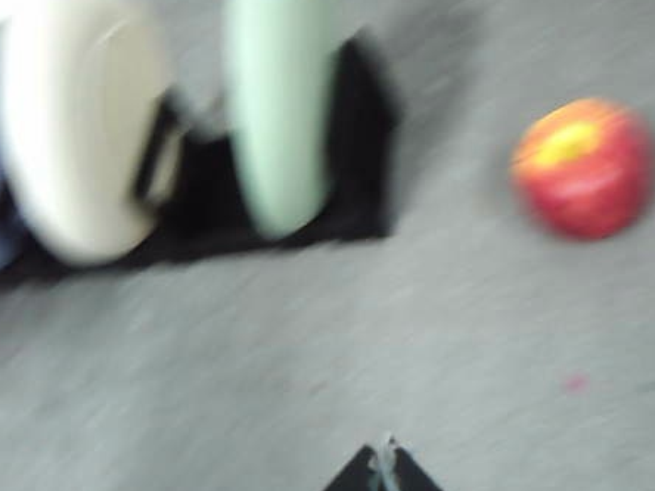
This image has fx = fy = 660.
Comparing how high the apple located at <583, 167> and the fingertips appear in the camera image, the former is higher.
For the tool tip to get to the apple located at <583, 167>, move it 0.104 meters right, 0.025 meters up and 0.247 meters forward.
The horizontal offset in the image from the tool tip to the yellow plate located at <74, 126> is 0.183 meters left.
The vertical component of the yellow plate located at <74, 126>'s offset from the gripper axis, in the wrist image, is 0.043 meters up.
